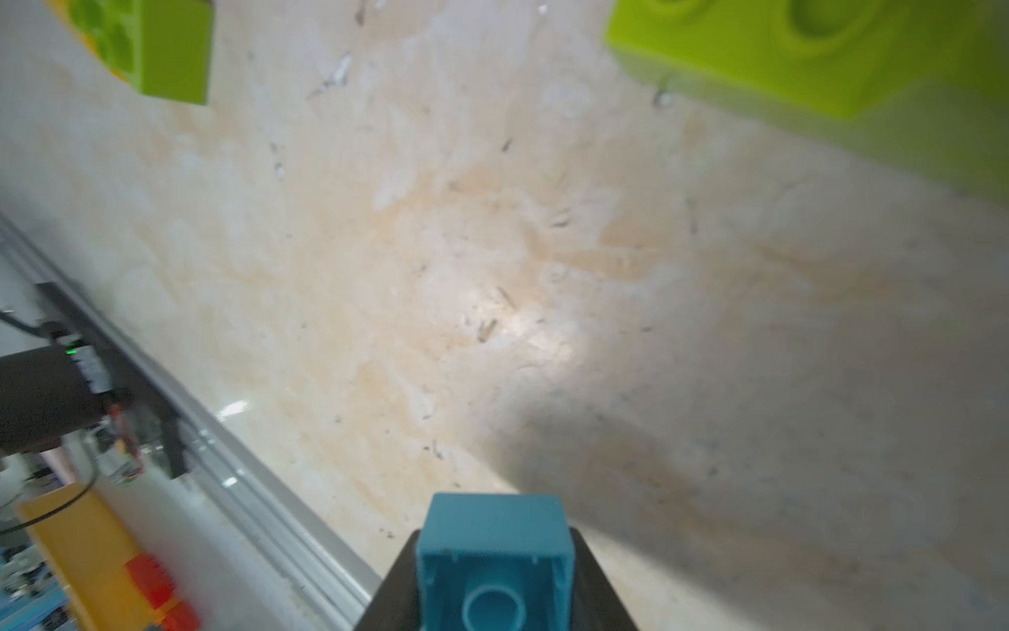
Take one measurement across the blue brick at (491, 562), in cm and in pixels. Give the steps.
Real size ≈ 3.1 cm
Opposite edges: (417, 562), (574, 562)
Size in pixels = 574 − 417 = 157 px
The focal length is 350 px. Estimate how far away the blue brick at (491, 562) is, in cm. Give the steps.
Distance from the camera = focal length × real size ÷ size in pixels = 350 × 3.1 ÷ 157 = 6.9 cm
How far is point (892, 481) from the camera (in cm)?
6.2
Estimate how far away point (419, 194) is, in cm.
9.4
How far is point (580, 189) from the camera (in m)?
0.073
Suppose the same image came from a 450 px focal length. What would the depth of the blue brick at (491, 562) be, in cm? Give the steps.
Distance from the camera = focal length × real size ÷ size in pixels = 450 × 3.1 ÷ 157 = 8.9 cm
